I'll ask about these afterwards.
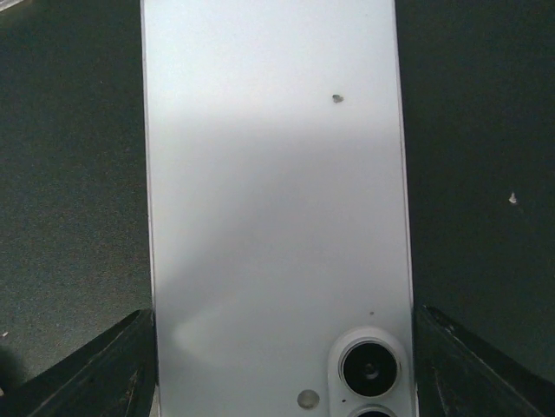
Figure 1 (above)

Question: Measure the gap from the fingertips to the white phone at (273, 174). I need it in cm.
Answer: 4.3

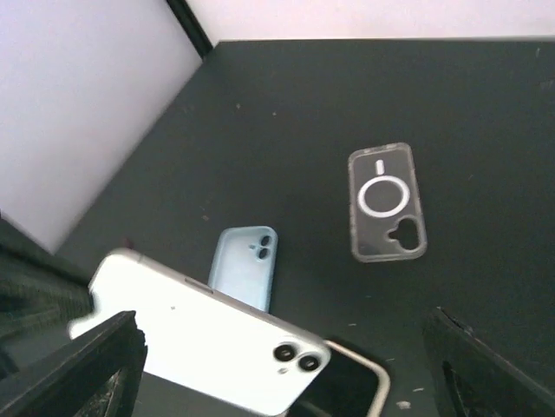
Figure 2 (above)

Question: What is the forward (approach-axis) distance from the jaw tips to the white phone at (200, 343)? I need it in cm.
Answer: 6.7

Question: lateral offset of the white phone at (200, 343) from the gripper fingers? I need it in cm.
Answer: left 4.6

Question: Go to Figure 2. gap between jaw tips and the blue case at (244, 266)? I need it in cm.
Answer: 32.9

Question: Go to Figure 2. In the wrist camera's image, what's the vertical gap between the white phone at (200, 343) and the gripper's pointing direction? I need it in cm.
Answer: down 8.0

